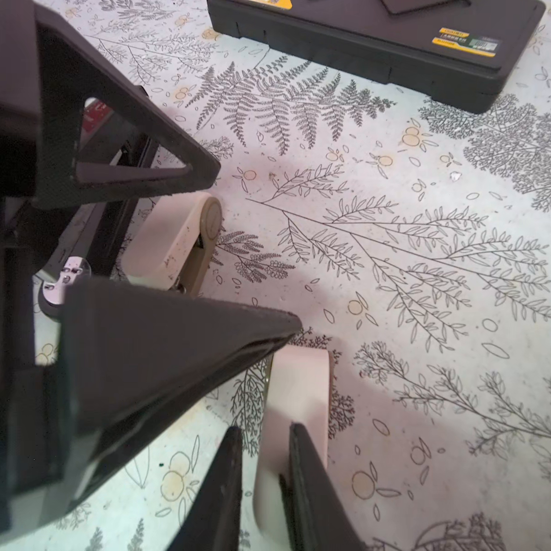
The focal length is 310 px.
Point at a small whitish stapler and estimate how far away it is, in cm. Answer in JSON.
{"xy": [165, 259], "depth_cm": 14.2}
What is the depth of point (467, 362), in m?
0.14
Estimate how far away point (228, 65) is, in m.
0.27
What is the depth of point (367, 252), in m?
0.17
